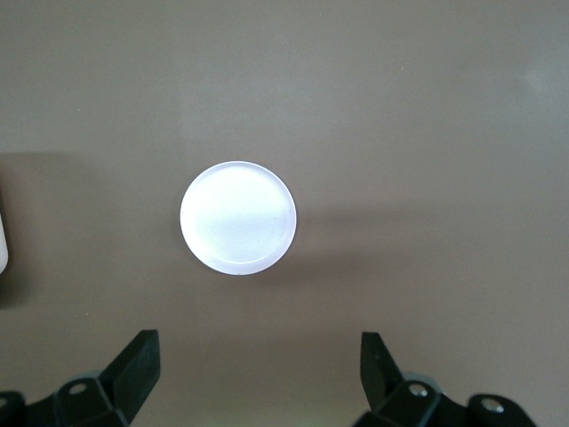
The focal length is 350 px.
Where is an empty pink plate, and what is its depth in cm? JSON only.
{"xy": [239, 218], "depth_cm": 56.3}
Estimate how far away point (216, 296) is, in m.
0.588
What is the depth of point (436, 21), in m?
0.516
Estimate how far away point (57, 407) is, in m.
0.096
